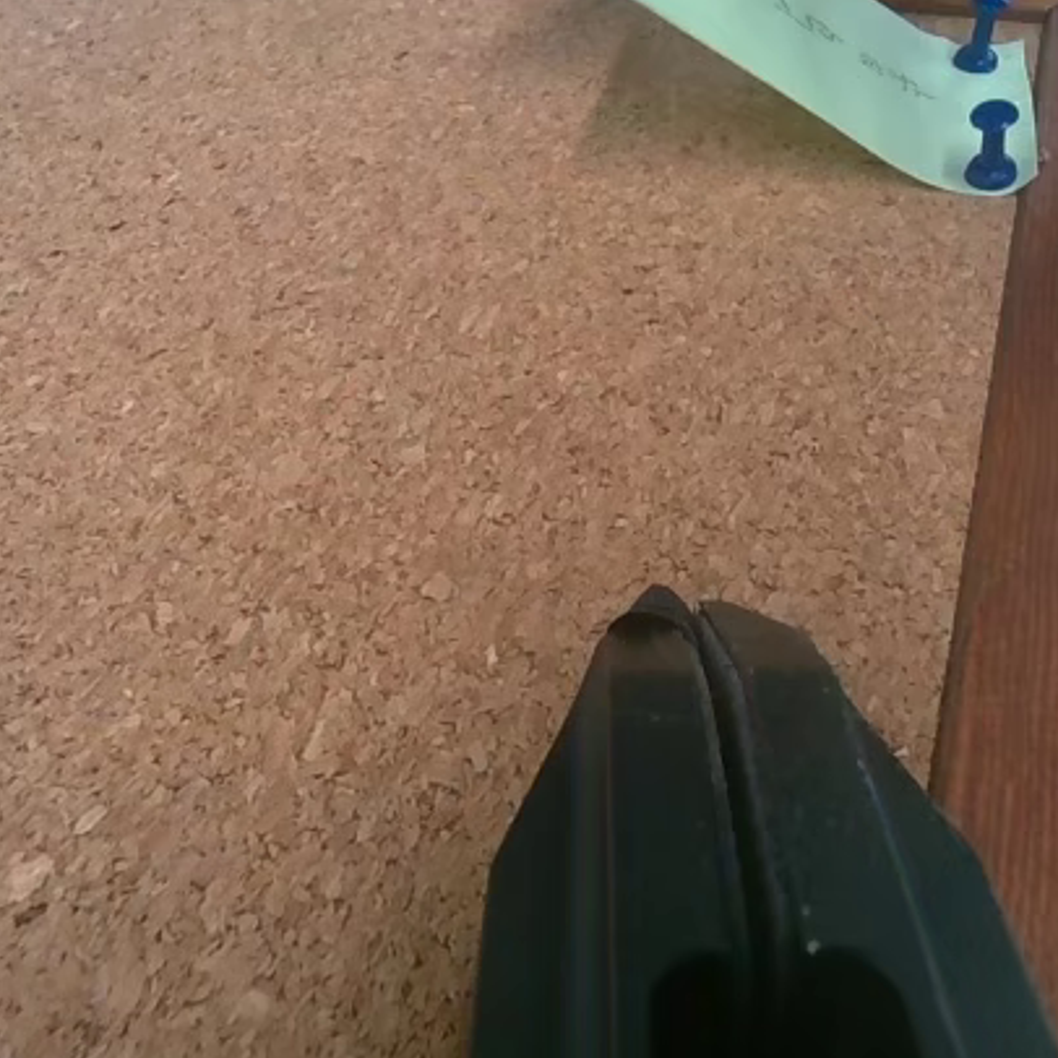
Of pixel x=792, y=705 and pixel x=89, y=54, pixel x=792, y=705 is higher.
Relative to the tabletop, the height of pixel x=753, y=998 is 1.5 inches.
